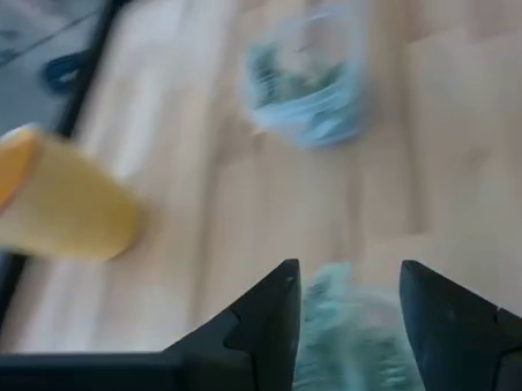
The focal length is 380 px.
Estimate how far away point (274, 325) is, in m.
0.070
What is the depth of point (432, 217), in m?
0.221
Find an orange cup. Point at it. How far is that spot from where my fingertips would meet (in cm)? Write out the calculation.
Where the fingertips would meet: pixel (352, 276), depth ≈ 11.0 cm
Orange cup: pixel (40, 205), depth ≈ 25.1 cm
Forward = object depth - fingertip depth = 25.1 - 11.0 = 14.1 cm
Right of the fingertips ≈ -19.7 cm
Down from the fingertips ≈ -2.3 cm
Distance = √(forward² + right² + down²) = √(14.1² + (-19.7)² + (-2.3)²) = 24.3 cm
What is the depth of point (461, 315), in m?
0.071
